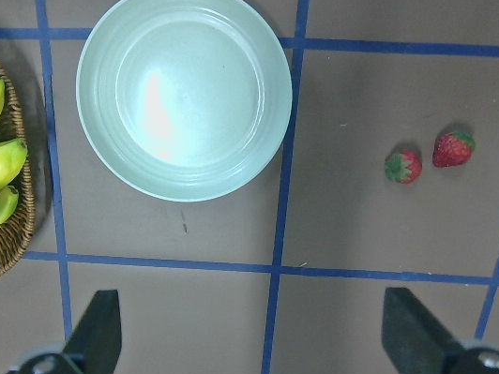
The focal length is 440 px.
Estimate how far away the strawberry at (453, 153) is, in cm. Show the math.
Physical span ≈ 3.1 cm
Opposite edges: (453, 131), (453, 165)
Span in pixels = 165 - 131 = 34 px
Distance from the camera = focal length * physical span / span in pixels = 440 * 3.1 / 34 = 40.1 cm
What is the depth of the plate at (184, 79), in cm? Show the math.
Physical span ≈ 19.5 cm
Opposite edges: (105, 13), (261, 169)
Span in pixels = sqrt((261 - 105)^2 + (169 - 13)^2) = 221 px
Distance from the camera = focal length * physical span / span in pixels = 440 * 19.5 / 221 = 38.8 cm
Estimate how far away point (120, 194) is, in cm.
45.9
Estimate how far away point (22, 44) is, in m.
0.41
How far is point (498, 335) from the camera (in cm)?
49.8
